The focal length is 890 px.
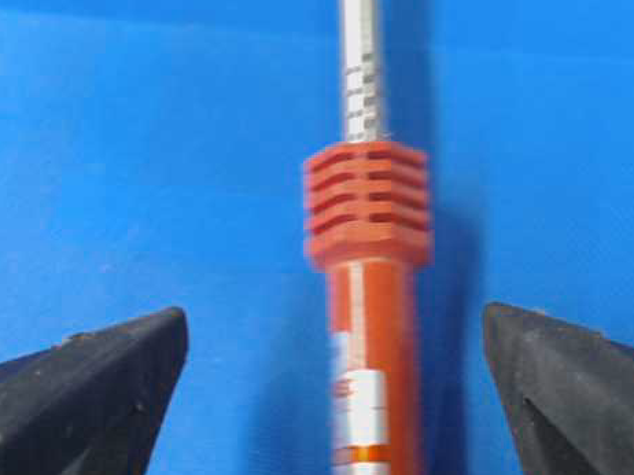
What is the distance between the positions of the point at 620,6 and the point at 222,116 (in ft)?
0.303

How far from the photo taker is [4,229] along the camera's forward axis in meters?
0.206

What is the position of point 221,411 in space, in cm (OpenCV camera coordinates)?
(-1.9, 3.5, 17.8)

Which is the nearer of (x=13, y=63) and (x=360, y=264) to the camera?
(x=360, y=264)

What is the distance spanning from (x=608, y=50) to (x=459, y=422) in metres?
0.088

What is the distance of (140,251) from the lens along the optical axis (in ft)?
0.646

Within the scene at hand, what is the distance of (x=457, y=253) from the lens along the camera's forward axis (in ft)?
0.599

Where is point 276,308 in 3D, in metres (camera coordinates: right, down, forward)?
(-0.008, 0.015, 0.185)

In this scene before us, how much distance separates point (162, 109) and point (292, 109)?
0.103 feet

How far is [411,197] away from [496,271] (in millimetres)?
30

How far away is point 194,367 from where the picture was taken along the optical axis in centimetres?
18.3

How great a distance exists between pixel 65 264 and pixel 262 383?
0.179 feet

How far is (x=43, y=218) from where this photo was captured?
0.674ft

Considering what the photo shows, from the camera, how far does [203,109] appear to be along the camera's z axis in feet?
0.686

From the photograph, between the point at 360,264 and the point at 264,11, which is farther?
the point at 264,11

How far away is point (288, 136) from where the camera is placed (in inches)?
7.94

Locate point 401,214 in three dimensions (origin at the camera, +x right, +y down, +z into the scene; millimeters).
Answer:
(15, -4, 159)

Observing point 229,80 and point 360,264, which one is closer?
point 360,264

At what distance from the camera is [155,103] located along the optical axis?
21.2 centimetres

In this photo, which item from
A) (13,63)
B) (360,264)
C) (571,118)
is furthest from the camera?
(13,63)

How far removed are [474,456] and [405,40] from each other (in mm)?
95

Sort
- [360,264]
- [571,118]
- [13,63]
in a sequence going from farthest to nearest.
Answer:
[13,63]
[571,118]
[360,264]

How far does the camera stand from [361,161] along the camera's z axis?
162mm
